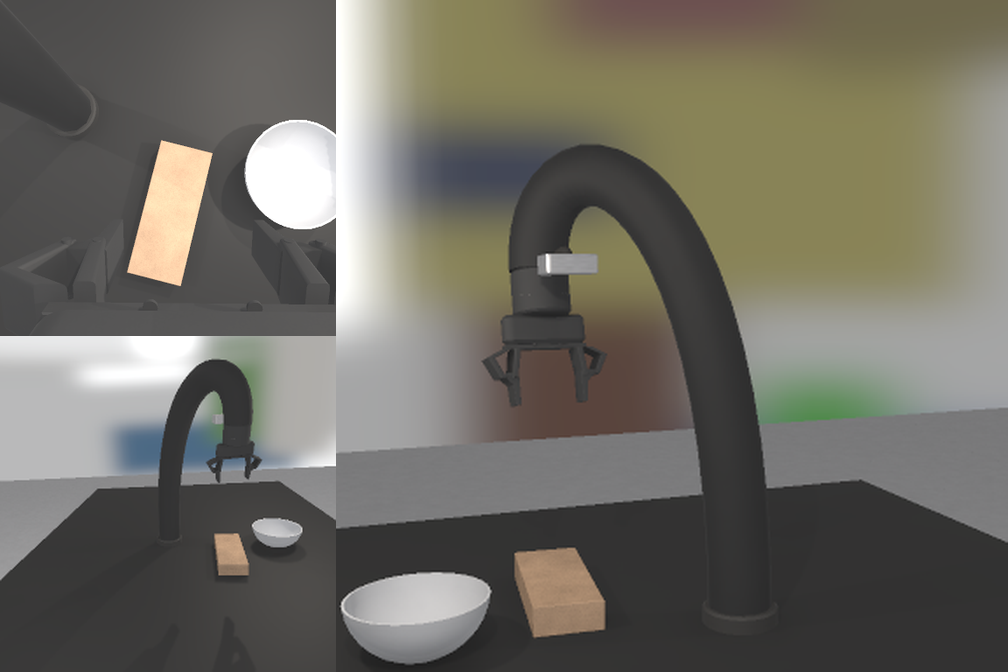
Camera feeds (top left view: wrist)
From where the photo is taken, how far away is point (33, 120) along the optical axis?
41.7 centimetres

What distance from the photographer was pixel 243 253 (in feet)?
1.32

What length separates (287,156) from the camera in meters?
0.41

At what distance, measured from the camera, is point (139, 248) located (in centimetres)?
36.6

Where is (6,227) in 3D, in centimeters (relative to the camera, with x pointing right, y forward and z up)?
(-26.6, 40.2, -9.9)

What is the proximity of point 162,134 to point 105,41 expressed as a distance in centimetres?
19.5

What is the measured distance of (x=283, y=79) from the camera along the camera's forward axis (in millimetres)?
425

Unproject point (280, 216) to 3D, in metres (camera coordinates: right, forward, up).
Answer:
(0.173, 0.374, -0.075)

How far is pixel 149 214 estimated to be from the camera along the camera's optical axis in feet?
1.21

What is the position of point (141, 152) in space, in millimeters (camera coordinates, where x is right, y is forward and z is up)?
(-45, 413, 26)

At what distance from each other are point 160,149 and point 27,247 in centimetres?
27.1

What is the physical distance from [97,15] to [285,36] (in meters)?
0.34

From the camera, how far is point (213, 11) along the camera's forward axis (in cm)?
43.5

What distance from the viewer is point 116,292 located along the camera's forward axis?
1.295 feet

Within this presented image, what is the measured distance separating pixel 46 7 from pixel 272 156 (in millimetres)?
475

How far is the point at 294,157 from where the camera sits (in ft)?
1.34
